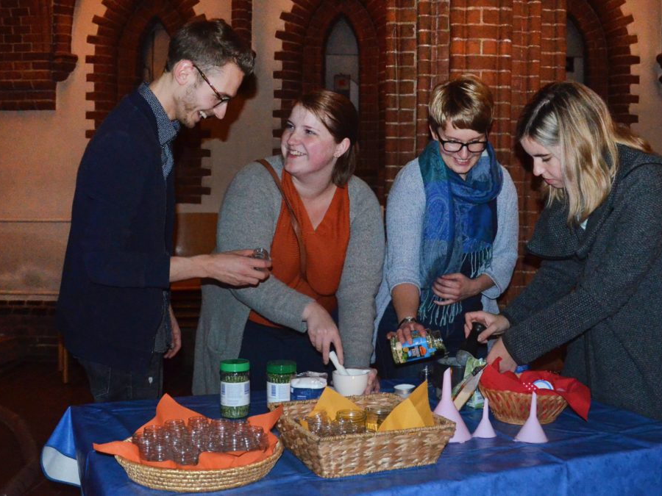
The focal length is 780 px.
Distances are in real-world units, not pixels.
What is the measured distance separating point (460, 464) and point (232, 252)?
98 cm

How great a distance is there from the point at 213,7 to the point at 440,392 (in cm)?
641

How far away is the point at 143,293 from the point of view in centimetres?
230

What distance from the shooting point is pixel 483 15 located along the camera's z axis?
4045mm

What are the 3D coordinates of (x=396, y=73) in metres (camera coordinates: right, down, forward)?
(0.36, -0.97, 4.32)

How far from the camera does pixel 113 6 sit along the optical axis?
7791 millimetres

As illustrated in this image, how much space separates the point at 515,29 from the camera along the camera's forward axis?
163 inches

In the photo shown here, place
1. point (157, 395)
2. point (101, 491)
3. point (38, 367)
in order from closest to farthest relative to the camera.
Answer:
point (101, 491)
point (157, 395)
point (38, 367)

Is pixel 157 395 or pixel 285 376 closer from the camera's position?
pixel 285 376

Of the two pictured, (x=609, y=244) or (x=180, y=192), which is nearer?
(x=609, y=244)

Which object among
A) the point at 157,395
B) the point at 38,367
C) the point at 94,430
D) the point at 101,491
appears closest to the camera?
the point at 101,491

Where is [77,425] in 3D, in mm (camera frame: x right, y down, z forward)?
(-667, 468, 2049)

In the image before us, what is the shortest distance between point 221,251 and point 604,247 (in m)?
1.24

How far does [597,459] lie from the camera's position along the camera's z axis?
182 centimetres

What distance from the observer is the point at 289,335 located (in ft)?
9.10

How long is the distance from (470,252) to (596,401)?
84 cm

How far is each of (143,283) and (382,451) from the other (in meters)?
0.89

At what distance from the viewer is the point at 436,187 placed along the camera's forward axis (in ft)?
9.60

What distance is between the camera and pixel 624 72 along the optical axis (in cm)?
805

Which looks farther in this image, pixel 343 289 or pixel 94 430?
pixel 343 289

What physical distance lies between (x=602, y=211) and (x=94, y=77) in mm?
6518

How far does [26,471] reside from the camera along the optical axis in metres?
4.15

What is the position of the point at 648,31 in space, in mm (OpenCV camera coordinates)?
(3268, -2234, 8033)
